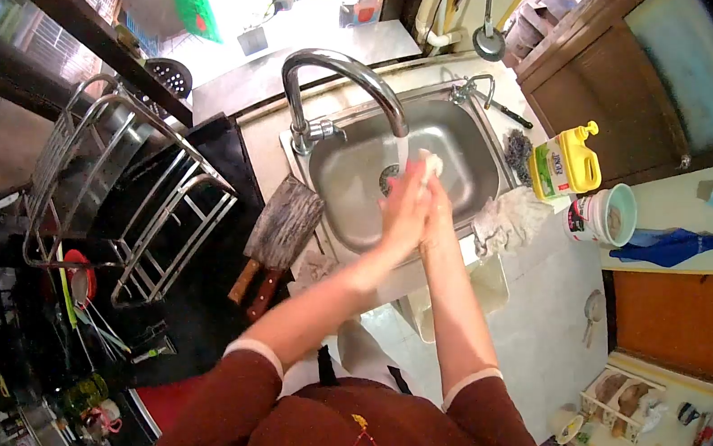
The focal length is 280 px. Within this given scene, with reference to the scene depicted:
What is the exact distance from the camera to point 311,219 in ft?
1.910

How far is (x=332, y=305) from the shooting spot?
0.352 meters

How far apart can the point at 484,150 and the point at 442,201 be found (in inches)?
17.74

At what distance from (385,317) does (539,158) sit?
104.3 centimetres

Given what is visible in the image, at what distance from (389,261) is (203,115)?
612 millimetres

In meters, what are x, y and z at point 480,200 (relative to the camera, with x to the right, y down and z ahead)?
(0.353, -0.066, 0.731)

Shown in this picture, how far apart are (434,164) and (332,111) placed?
320 mm

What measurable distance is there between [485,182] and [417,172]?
16.55 inches

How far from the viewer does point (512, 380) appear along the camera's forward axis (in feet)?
4.691

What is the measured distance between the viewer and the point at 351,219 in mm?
745

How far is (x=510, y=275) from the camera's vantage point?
55.69 inches

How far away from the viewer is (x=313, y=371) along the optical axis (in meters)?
0.522

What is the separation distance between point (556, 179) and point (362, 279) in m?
0.527

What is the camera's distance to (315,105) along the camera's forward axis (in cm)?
62.9

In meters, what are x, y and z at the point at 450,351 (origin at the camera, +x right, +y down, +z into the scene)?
(0.134, 0.180, 0.346)

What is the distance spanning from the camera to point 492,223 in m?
0.572

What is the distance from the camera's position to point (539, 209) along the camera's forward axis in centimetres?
61.9

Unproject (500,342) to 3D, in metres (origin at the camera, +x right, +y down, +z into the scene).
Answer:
(0.874, 0.707, 1.386)
